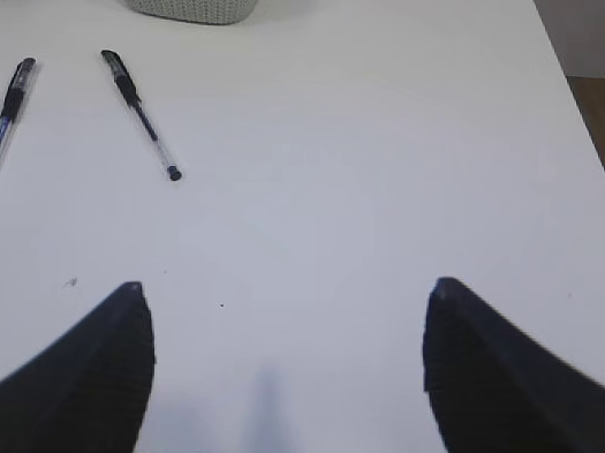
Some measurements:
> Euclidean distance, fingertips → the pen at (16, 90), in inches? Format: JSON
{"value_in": 15.8}
